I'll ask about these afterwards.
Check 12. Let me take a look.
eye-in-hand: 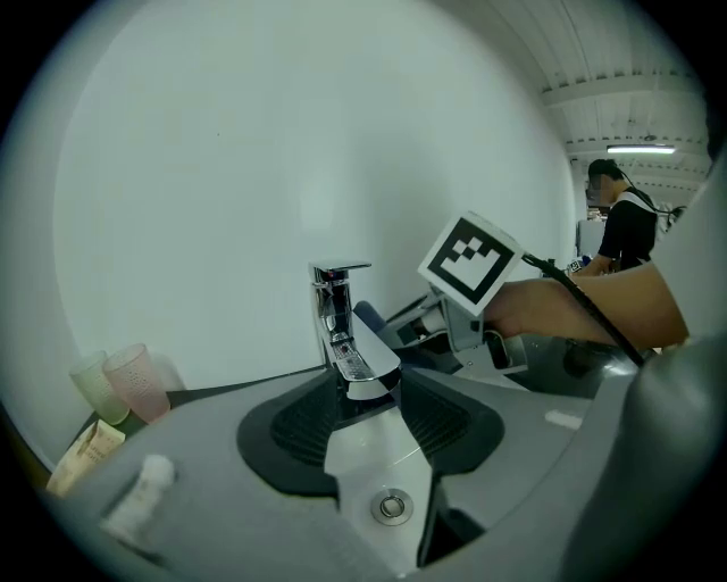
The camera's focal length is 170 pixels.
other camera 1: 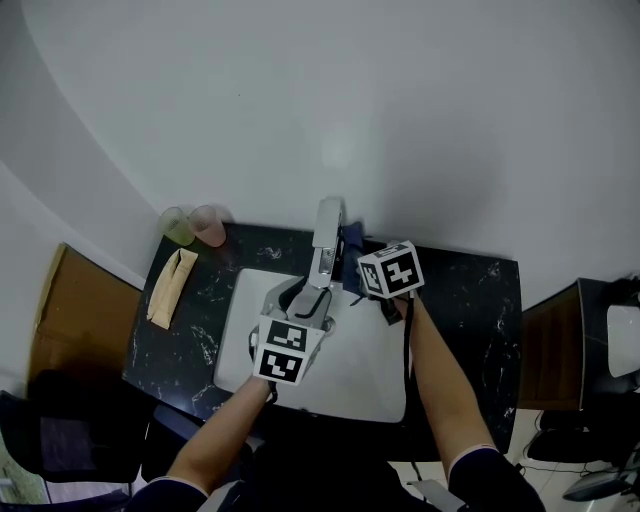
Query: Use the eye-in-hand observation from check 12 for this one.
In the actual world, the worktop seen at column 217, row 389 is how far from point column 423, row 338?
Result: Around 12.4 in, point to point.
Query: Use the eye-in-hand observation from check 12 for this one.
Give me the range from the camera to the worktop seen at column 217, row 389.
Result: It's about 7.8 in away.
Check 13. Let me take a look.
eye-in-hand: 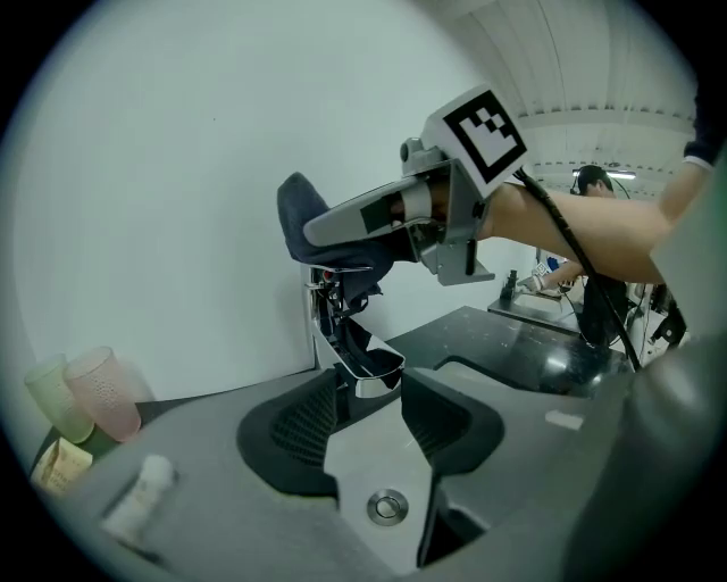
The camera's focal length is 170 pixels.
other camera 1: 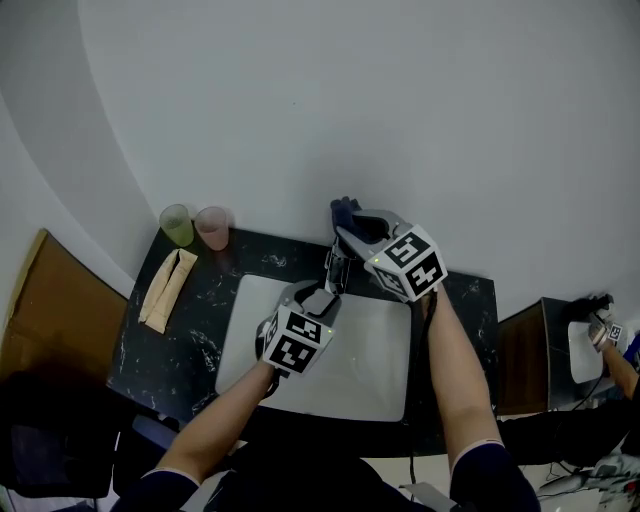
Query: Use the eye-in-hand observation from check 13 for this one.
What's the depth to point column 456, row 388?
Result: I'd say 2.5 in.
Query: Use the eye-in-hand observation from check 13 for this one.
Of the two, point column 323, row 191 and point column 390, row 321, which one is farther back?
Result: Point column 390, row 321 is the farther one.
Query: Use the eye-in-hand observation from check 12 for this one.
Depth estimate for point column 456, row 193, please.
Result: Maybe 13.0 in.
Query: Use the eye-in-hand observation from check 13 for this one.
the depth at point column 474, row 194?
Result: I'd estimate 3.8 in.
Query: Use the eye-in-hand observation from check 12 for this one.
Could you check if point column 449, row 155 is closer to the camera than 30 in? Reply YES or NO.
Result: YES.
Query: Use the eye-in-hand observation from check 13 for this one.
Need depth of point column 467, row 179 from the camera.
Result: Its depth is about 3.6 in.
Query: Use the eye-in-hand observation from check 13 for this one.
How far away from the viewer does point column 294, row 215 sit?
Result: The depth is 5.1 in.
